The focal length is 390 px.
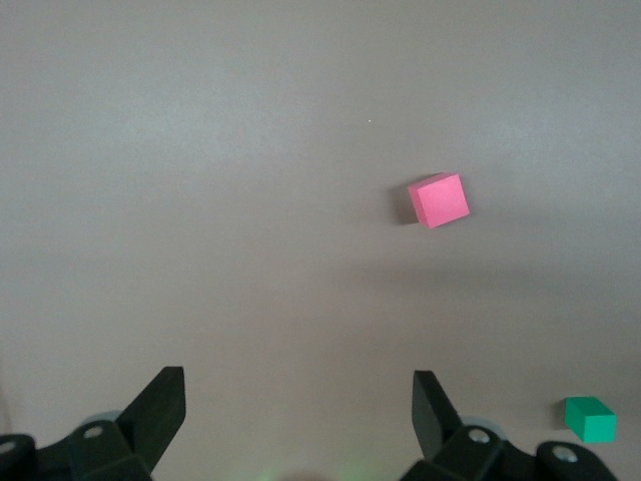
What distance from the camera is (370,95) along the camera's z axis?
1.846 ft

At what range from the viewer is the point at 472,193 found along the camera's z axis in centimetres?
59.2

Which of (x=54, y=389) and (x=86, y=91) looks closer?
(x=86, y=91)

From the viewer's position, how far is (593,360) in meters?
0.65

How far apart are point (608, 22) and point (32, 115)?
0.84m

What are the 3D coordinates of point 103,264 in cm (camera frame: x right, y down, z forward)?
(-35.1, 3.1, 61.6)

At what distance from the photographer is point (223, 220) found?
60.1 cm

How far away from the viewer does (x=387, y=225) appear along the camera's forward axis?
602 mm

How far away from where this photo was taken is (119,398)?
26.22 inches

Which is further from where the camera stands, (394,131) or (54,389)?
(54,389)

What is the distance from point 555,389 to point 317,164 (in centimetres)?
55.4

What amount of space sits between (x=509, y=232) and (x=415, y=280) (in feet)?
0.54

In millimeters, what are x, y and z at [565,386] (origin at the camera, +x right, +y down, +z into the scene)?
(415, 243, 660)

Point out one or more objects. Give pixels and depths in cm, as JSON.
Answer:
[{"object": "green cube", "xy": [590, 417], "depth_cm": 61.4}, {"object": "red cube", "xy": [440, 198], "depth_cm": 53.4}]

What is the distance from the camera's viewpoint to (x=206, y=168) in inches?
23.01

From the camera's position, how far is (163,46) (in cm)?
54.8

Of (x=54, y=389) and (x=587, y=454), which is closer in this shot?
(x=587, y=454)

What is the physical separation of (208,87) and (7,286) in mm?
459
